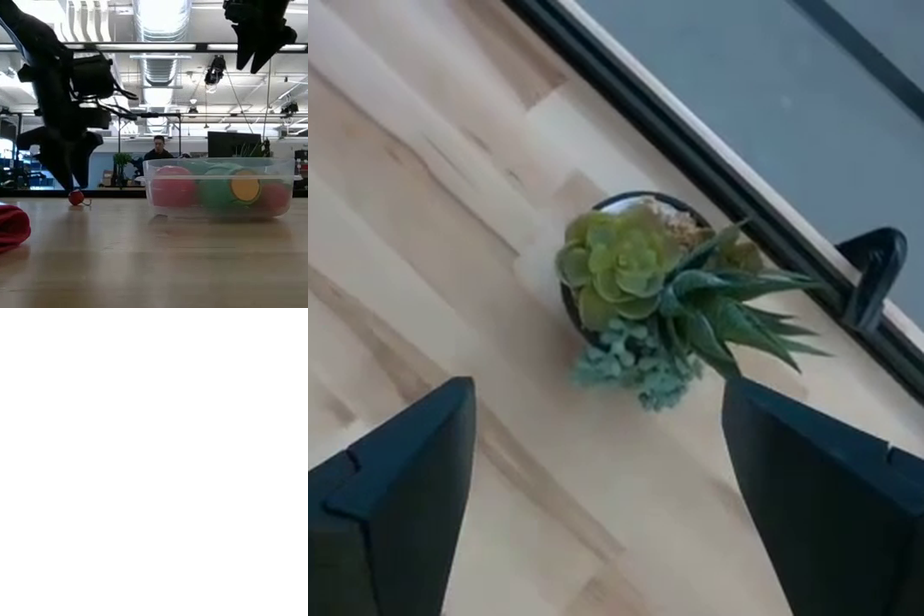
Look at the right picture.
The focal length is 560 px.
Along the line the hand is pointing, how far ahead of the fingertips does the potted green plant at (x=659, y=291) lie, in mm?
Approximately 189 mm.

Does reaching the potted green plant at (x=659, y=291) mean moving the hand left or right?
Right.

